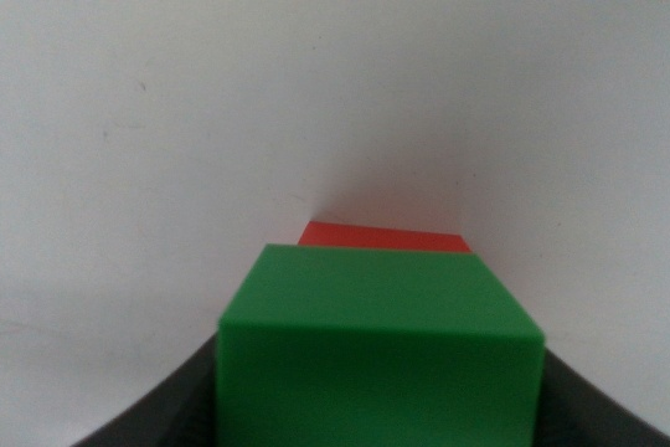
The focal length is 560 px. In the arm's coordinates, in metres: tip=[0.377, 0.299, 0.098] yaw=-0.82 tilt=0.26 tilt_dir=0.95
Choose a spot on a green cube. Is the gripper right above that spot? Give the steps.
Green cube: at (380, 352)
Going straight down, the gripper lands at: (365, 307)
Gap right in the picture ≈ 0.002 m
Gap up in the picture ≈ 0.017 m (as if seen from straight overhead; perspective puts the point's pixel below the landing spot)
Picture right, in the arm's axes = (cos(yaw), sin(yaw)) = (cos(-0.82), sin(-0.82)) = (0.682, -0.731)
Picture up, in the arm's axes = (-sin(yaw), cos(yaw)) = (0.731, 0.682)
Move = gap right × picture right + gap up × picture up = 0.002 × (0.682, -0.731) + 0.017 × (0.731, 0.682) = (0.014, 0.010) m
Goal = tip + move = (0.377, 0.299) + (0.014, 0.010) = (0.391, 0.309) m
Length of the move = √(0.014² + 0.010²) = 0.017 m
Lined up (within 0.02 m)? 0.017 < 0.02, so yes
